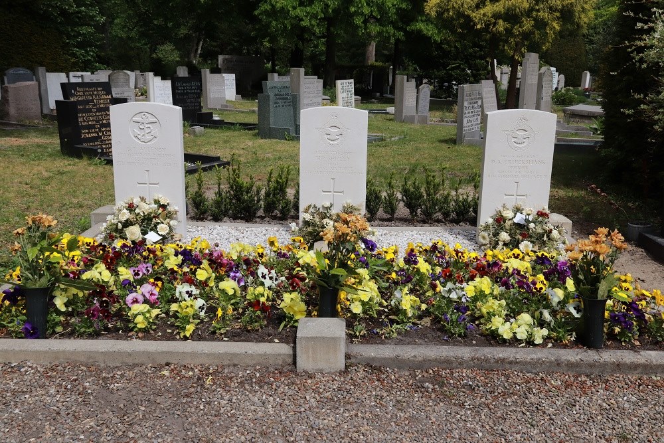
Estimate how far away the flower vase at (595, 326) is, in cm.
419.5
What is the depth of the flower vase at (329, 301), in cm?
434.0
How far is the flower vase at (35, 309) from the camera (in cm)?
422.7
